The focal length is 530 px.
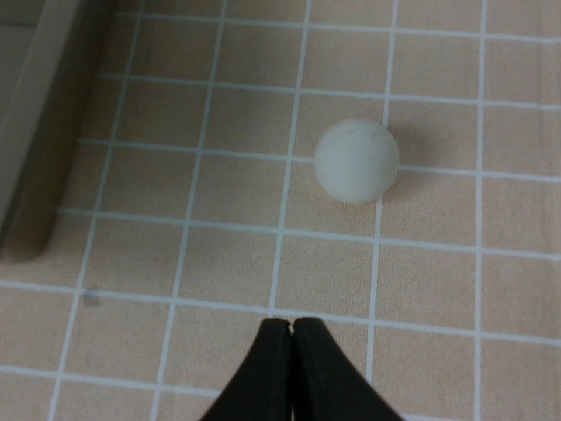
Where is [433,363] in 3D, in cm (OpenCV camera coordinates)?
(7.0, 7.0, 24.4)

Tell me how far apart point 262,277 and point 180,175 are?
0.070 m

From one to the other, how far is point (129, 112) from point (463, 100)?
17.9 centimetres

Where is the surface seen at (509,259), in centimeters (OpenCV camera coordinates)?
(11.0, 2.4, 25.7)

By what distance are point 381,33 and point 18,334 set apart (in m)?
0.246

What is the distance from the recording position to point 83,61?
0.871ft

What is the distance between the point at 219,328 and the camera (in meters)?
0.254

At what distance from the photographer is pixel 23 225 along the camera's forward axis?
231 mm

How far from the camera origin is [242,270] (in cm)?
26.1

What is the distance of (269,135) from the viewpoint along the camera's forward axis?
0.283m

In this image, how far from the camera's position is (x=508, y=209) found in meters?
0.264

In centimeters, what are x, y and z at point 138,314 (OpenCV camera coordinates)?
(-6.9, 5.1, 25.7)

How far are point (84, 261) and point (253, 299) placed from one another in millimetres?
88

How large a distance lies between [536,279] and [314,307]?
0.348ft

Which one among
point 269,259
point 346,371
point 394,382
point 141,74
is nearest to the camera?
point 346,371

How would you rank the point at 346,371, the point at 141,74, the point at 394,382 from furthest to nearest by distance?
the point at 141,74 → the point at 394,382 → the point at 346,371

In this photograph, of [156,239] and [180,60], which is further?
[180,60]

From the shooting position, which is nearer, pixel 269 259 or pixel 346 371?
pixel 346 371

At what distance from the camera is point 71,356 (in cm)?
25.3

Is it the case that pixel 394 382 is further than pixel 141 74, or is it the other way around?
pixel 141 74

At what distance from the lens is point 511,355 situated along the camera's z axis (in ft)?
0.798

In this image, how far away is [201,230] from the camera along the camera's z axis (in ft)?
0.881

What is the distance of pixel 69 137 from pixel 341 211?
14.3cm
